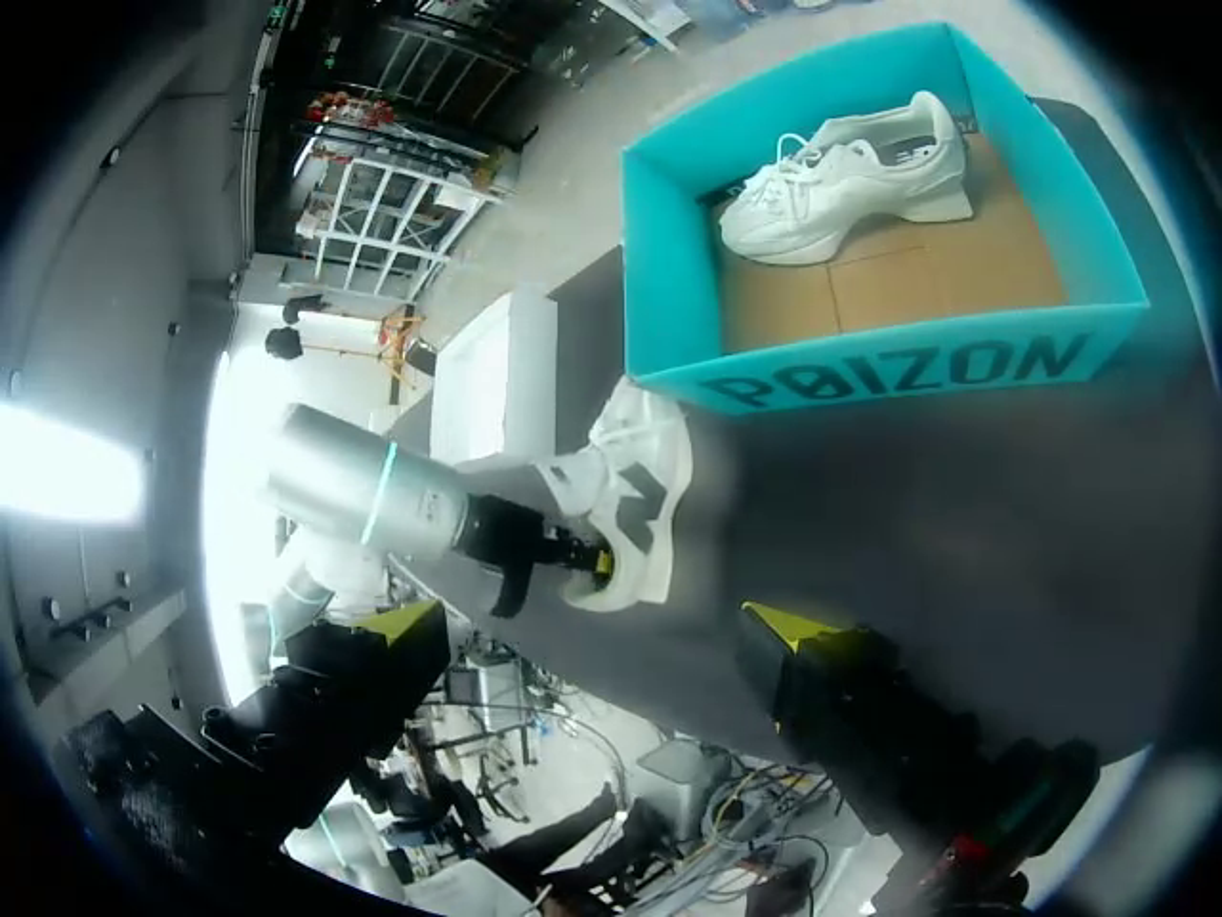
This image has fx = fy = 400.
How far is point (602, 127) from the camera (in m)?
1.928
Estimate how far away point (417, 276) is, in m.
4.258
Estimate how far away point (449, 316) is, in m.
3.530
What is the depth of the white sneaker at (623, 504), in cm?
47.9
